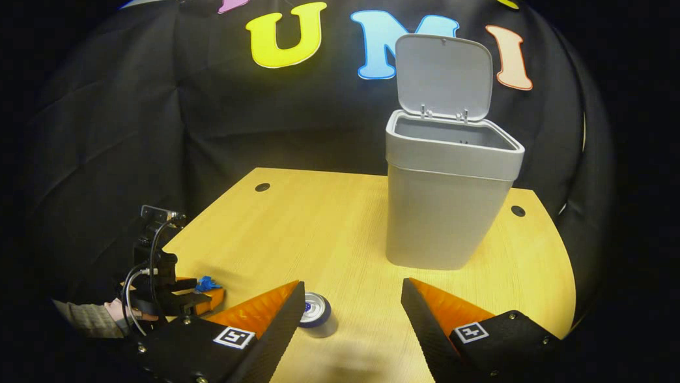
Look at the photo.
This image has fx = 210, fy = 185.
**Estimate the camera's range to the spot at 501,91. I need it in m. Use a full sentence.**
Along the camera's viewing axis, the spot at 501,91 is 0.402 meters out.

**If you measured straight from the spot at 453,251 to the spot at 337,165 with a ruler, what would you get? I need it in m. Use a full sentence.**
The distance of the spot at 453,251 from the spot at 337,165 is about 0.497 meters.

**How far off is the spot at 436,137 from the spot at 472,288? I need it in m. Use a full sentence.**
A straight line from the spot at 472,288 to the spot at 436,137 would be 0.333 meters long.

**What is the depth value of the spot at 453,251? I need it in m. Use a full sentence.**
The spot at 453,251 lies at roughly 0.303 meters from the camera.

**Can you measure the spot at 309,42 to the spot at 408,239? I need it in m. Use a full sentence.**
The real-world distance between the spot at 309,42 and the spot at 408,239 is approximately 0.662 meters.

**Please tell me the depth of the spot at 309,42 as seen from the camera. I need it in m. Use a full sentence.**
The camera's distance to the spot at 309,42 comes out to 0.478 meters.

**In this image, which is closer: the spot at 472,288 or the spot at 337,165? Use a full sentence.**
Between the spot at 472,288 and the spot at 337,165, the one that comes first in depth is the spot at 472,288.

